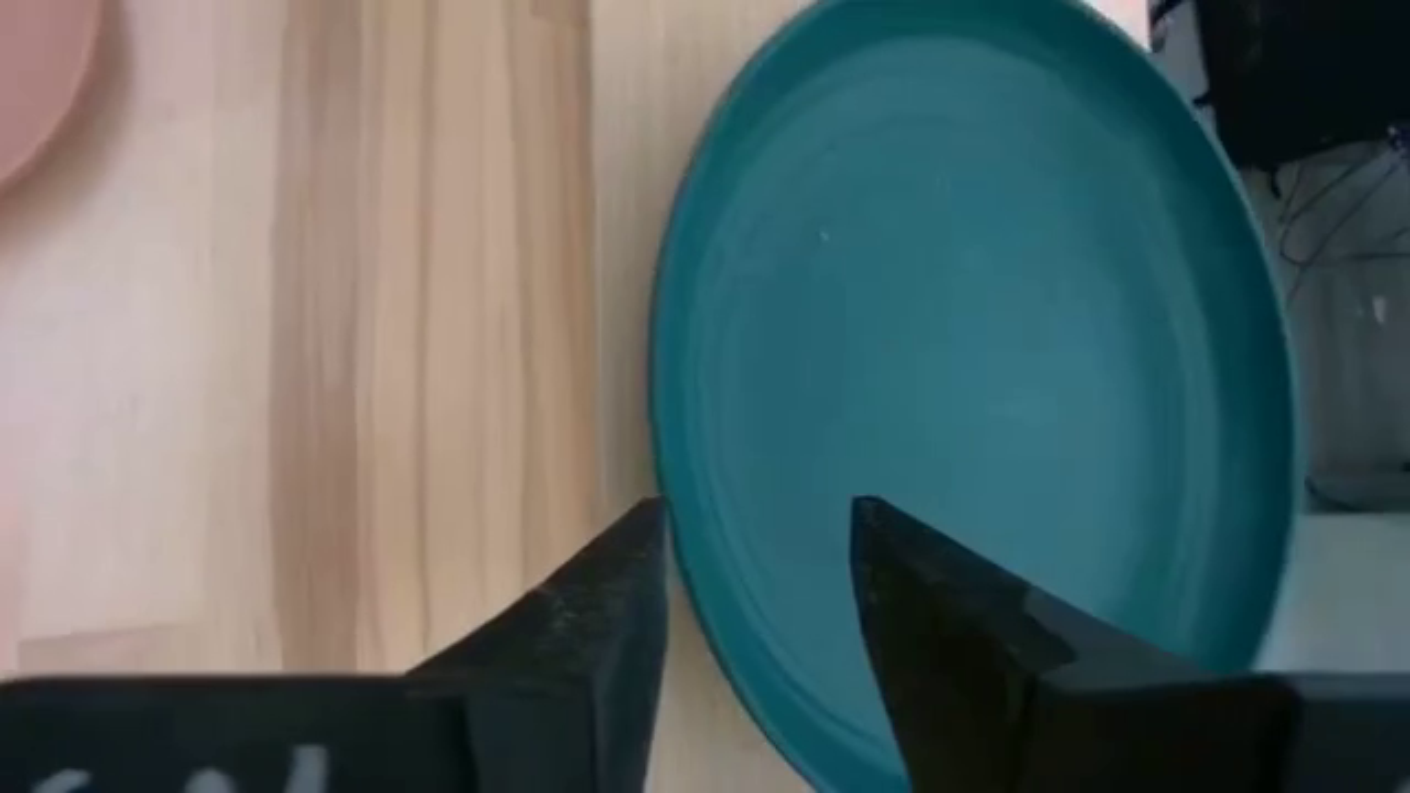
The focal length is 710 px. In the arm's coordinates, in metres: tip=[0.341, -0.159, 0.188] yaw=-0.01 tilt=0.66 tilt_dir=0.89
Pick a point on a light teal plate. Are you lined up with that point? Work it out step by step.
Light teal plate: pixel (966, 322)
Spot straight below the gripper: (708, 517)
Gap right in the picture ≈ 0.078 m
Gap up in the picture ≈ 0.048 m
Picture right, in the arm's axes = (cos(yaw), sin(yaw)) = (cos(-0.01), sin(-0.01)) = (1.000, -0.010)
Picture up, in the arm's axes = (-sin(yaw), cos(yaw)) = (0.010, 1.000)
Move = gap right × picture right + gap up × picture up = 0.078 × (1.000, -0.010) + 0.048 × (0.010, 1.000) = (0.078, 0.047) m
Goal = tip + move = (0.341, -0.159) + (0.078, 0.047) = (0.419, -0.112) m
Distance to move = √(0.078² + 0.047²) = 0.091 m
Lined up (within 0.02 m)? 0.091 ≥ 0.02, so no
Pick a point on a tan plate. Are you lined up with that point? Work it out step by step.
Tan plate: pixel (36, 53)
Spot straight below the gripper: (708, 517)
Gap right in the picture ≈ -0.161 m
Gap up in the picture ≈ 0.144 m
Picture right, in the arm's axes = (cos(yaw), sin(yaw)) = (cos(-0.01), sin(-0.01)) = (1.000, -0.010)
Picture up, in the arm's axes = (-sin(yaw), cos(yaw)) = (0.010, 1.000)
Move = gap right × picture right + gap up × picture up = -0.161 × (1.000, -0.010) + 0.144 × (0.010, 1.000) = (-0.160, 0.146) m
Goal = tip + move = (0.341, -0.159) + (-0.160, 0.146) = (0.181, -0.013) m
Distance to move = √((-0.160)² + 0.146²) = 0.217 m
Lined up (within 0.02 m)? 0.217 ≥ 0.02, so no
